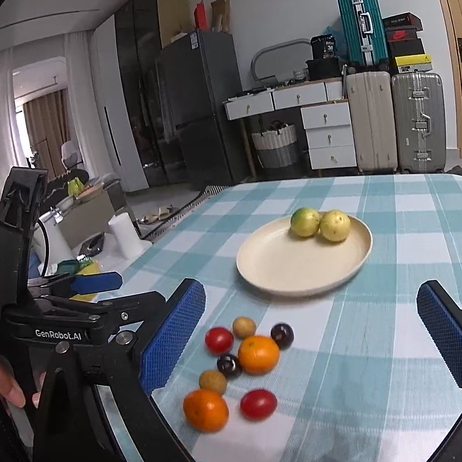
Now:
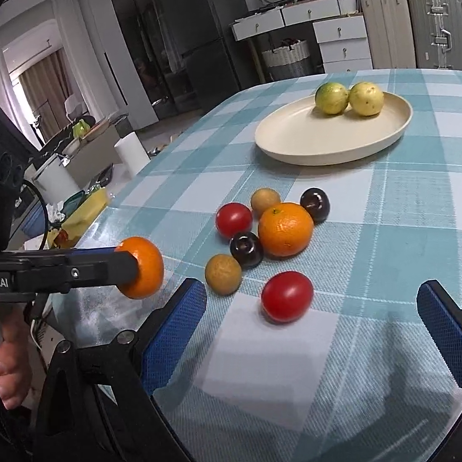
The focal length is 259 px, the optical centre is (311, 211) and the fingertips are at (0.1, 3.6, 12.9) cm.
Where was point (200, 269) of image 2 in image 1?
[195, 374]
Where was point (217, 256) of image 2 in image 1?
[208, 371]
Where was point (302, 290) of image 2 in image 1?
[269, 401]
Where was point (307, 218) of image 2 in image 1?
[275, 348]
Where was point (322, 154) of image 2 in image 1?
[291, 290]
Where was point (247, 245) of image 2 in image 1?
[230, 364]
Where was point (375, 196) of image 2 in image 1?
[331, 327]
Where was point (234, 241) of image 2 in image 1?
[221, 361]
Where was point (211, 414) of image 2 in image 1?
out of view
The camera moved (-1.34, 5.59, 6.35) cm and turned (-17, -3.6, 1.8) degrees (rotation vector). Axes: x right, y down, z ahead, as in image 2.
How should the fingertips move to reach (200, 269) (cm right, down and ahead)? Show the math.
Match in image 1: (195, 374)
Lens distortion: too large to triangulate
Depth ≈ 19.8 cm
Right of the camera ≈ -9.2 cm
Down from the camera ≈ 4.8 cm
Offset = (right, down, depth) − fingertips = (-9.2, 4.8, 19.8) − (0.1, 3.6, 12.9) = (-9.3, 1.2, 6.9) cm
Between the fingers? no
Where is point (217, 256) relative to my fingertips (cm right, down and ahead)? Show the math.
Match in image 1: (208, 371)
Lens distortion: too large to triangulate
Depth ≈ 17.1 cm
Right of the camera ≈ -6.6 cm
Down from the camera ≈ 3.1 cm
Offset = (right, down, depth) − fingertips = (-6.6, 3.1, 17.1) − (0.1, 3.6, 12.9) = (-6.7, -0.5, 4.2) cm
Between the fingers? no
